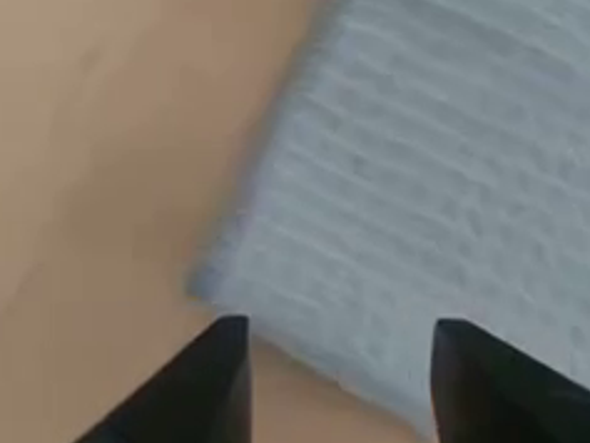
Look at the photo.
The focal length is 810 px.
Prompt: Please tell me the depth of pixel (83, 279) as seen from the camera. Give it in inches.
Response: ~7.2 inches

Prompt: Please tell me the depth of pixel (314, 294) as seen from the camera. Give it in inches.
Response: ~7.3 inches

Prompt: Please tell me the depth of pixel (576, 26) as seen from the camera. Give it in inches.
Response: ~7.7 inches

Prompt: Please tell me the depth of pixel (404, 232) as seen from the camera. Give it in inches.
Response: ~7.5 inches

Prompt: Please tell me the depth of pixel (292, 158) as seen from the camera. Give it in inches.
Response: ~7.5 inches

